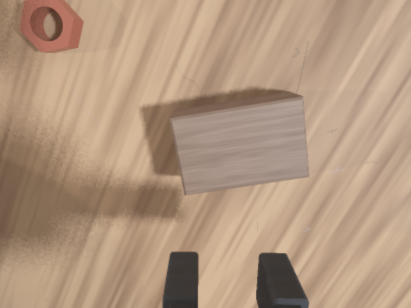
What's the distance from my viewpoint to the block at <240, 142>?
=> 11.4 centimeters
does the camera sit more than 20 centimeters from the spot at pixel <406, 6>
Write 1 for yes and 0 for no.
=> 0
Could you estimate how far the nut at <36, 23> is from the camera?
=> 11.6 centimeters
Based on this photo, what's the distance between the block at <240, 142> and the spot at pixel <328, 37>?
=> 5.9 centimeters
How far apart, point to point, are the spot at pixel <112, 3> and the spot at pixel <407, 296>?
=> 20.7 centimeters
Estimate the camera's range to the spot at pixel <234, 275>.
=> 15.9 centimeters
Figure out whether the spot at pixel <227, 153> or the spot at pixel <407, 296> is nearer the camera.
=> the spot at pixel <227, 153>
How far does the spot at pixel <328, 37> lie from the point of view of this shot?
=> 12.4 centimeters
